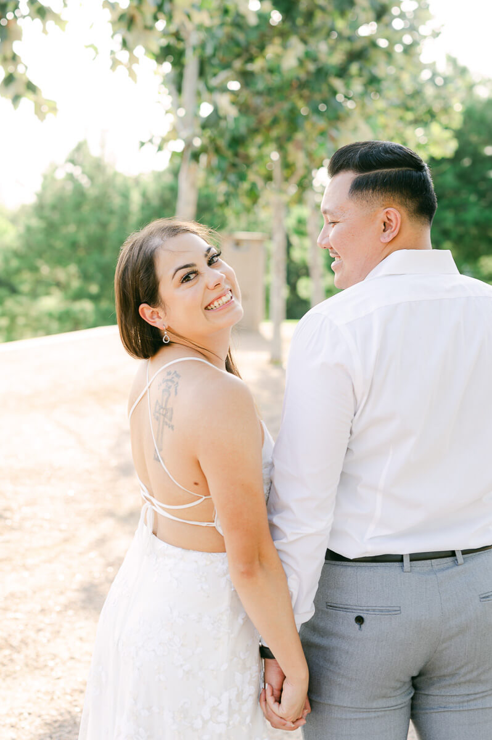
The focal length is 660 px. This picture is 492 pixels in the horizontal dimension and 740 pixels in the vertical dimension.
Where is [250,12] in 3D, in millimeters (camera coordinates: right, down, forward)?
(36, -3231, 6008)

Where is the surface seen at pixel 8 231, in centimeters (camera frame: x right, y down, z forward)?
(-1221, -711, 3412)

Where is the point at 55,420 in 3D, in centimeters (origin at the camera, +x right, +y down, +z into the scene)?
(-225, 60, 785)

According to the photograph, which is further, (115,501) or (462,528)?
(115,501)

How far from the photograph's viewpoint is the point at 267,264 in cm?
4250

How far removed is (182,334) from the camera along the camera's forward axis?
1.82 meters

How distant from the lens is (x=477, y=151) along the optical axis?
24.9m

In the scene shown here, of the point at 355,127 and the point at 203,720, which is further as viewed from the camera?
the point at 355,127

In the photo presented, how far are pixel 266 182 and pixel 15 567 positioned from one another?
33.2 feet

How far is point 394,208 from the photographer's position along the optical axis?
1604 mm

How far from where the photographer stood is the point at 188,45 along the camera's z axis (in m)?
7.04

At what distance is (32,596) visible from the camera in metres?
3.91

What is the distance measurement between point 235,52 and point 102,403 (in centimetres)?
485

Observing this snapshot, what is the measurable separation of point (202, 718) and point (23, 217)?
98.6 ft

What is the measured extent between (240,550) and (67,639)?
7.72ft

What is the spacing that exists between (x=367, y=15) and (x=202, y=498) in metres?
8.45

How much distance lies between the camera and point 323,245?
180 cm

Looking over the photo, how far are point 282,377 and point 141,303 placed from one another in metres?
8.93

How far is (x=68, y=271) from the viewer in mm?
28875

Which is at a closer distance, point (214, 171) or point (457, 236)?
point (214, 171)

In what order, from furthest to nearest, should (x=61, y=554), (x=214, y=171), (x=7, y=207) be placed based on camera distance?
(x=7, y=207)
(x=214, y=171)
(x=61, y=554)

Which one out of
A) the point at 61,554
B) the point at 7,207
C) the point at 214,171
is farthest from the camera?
the point at 7,207

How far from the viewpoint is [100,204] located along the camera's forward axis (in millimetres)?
28312
